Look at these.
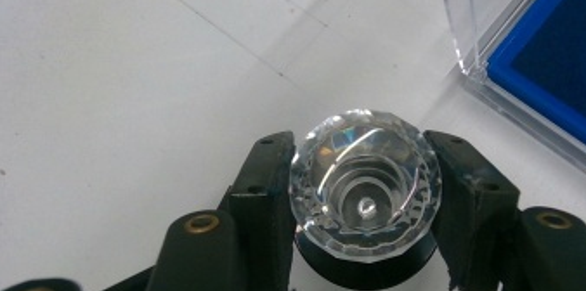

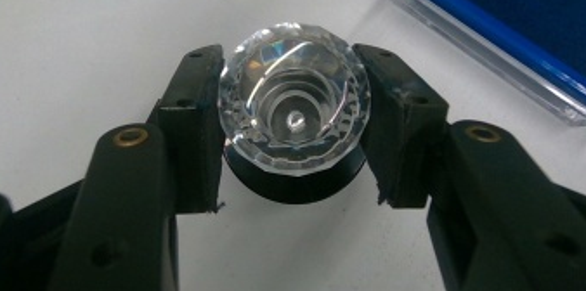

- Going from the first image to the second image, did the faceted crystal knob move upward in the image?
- Yes
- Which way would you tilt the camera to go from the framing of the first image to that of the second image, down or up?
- Down
